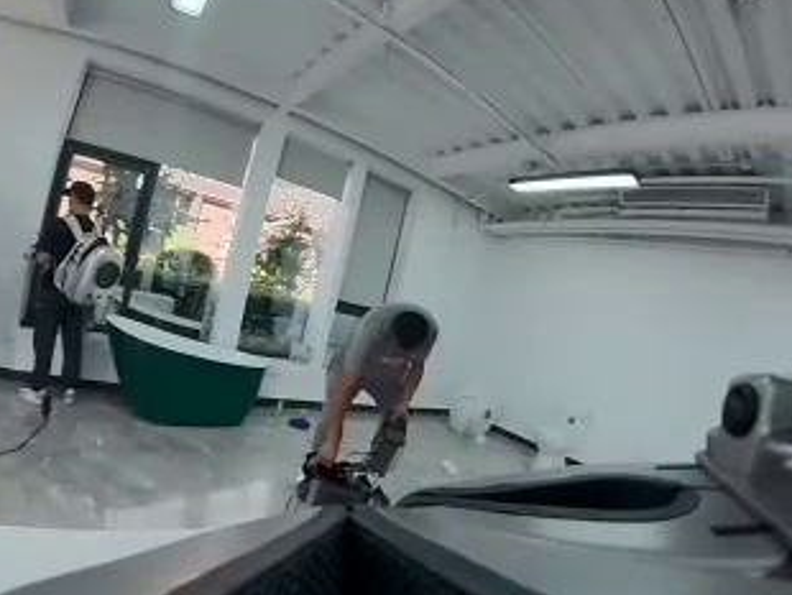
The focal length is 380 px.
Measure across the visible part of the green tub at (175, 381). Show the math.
Actual size ≈ 106.0 cm
Edge pixels: (117, 363), (254, 403)
Size in the image = √((254 − 117)² + (403 − 363)²) = 143 px
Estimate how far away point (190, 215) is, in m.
3.176
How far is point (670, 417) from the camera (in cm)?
292.3
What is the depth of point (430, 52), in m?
2.206
